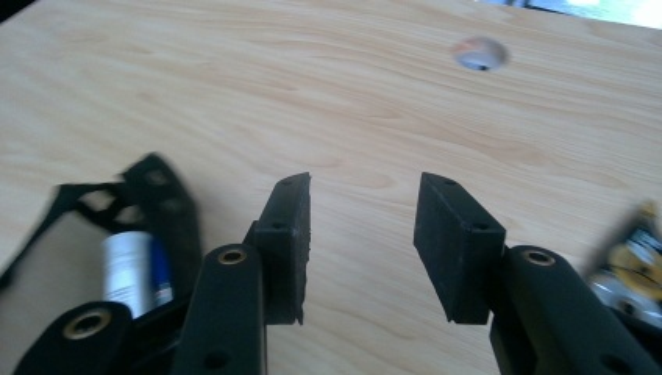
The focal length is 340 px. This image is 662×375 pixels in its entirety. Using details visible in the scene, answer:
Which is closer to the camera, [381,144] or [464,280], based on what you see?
[464,280]

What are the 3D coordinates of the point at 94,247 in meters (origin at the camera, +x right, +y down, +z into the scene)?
(-0.167, 0.043, 0.239)

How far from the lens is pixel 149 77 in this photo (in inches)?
13.32

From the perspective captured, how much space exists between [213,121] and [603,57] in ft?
1.139

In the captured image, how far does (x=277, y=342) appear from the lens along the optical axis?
0.641 feet

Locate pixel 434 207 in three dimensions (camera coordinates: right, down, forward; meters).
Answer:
(0.028, 0.005, 0.091)

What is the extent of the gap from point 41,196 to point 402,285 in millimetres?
287

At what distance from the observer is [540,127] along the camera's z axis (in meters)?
0.261

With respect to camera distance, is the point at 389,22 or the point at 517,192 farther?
the point at 389,22

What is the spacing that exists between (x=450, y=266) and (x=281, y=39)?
331 millimetres

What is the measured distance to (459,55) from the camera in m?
0.314

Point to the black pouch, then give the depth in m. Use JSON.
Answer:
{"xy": [174, 213], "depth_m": 0.189}

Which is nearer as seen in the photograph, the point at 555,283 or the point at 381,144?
the point at 555,283

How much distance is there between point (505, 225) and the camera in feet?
0.724

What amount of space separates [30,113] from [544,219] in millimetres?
452

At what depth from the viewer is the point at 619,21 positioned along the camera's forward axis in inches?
12.58

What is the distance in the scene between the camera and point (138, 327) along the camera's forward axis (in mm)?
60

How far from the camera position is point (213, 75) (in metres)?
0.330
